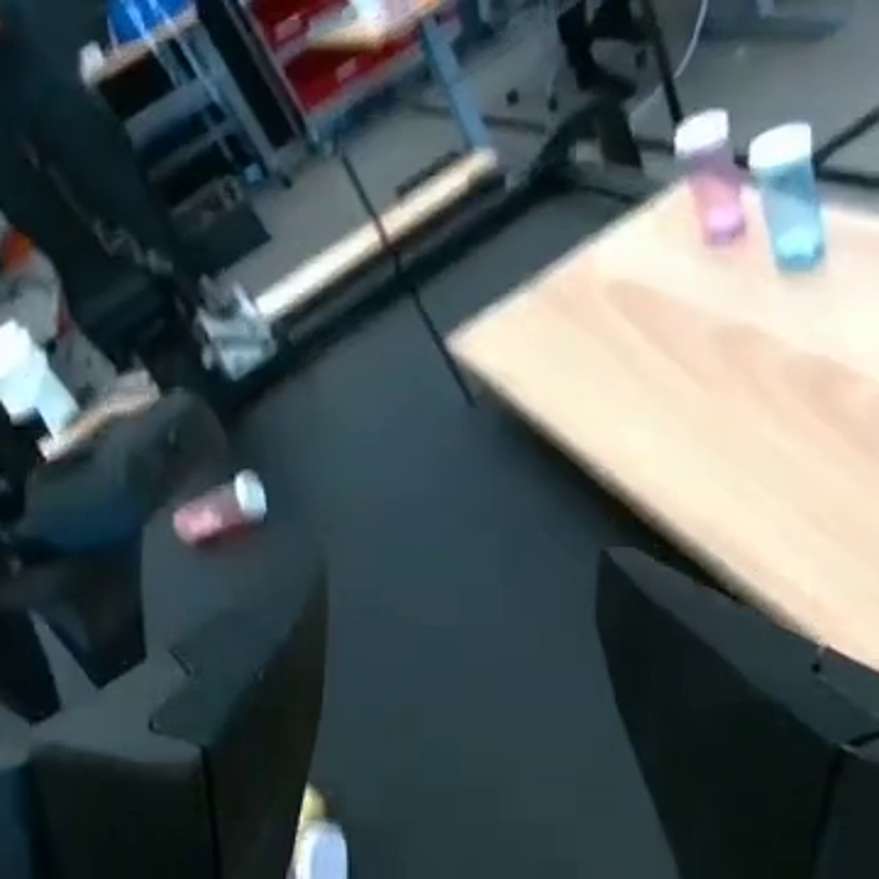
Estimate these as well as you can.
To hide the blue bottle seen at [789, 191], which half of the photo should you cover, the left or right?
right
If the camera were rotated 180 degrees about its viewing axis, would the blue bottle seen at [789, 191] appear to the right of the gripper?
no
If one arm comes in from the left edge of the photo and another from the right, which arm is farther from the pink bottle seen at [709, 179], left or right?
left
